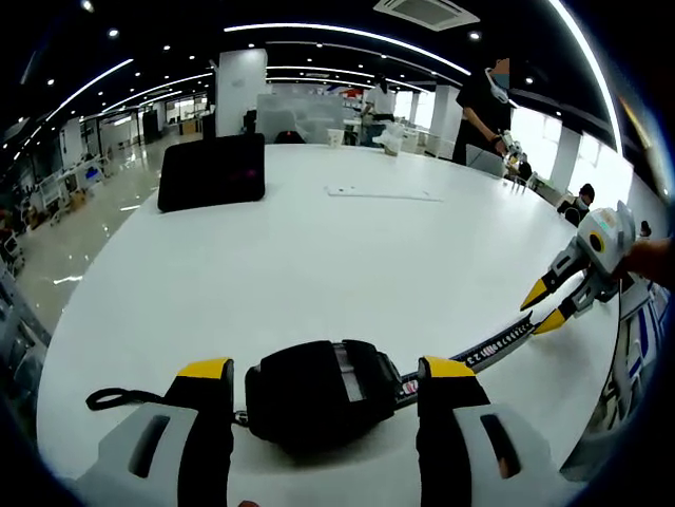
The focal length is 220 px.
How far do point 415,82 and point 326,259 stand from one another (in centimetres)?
719.1

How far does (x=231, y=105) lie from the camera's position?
3555 millimetres

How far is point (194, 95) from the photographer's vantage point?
3405 millimetres

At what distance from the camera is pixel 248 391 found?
0.094 meters

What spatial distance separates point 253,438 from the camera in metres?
0.112

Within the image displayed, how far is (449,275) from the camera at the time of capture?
0.907 ft

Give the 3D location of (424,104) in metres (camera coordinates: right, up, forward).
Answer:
(2.657, 4.388, 4.853)

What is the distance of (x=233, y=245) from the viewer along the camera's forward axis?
0.941ft

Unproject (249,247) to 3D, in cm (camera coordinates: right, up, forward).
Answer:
(-11.1, 1.3, 28.6)

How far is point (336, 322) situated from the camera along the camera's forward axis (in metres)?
0.207

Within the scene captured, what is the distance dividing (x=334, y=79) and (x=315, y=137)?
591.3 centimetres

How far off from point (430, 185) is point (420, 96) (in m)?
6.559

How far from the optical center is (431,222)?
398mm

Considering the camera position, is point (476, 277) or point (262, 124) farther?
point (262, 124)

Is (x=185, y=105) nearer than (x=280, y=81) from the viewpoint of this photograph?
Yes

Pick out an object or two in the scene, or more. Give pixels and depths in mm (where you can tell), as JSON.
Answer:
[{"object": "strap", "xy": [117, 399]}, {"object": "white table", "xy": [317, 255], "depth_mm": 287}, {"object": "black tape measure case", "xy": [317, 399], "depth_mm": 78}]

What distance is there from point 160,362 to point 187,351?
0.104 feet
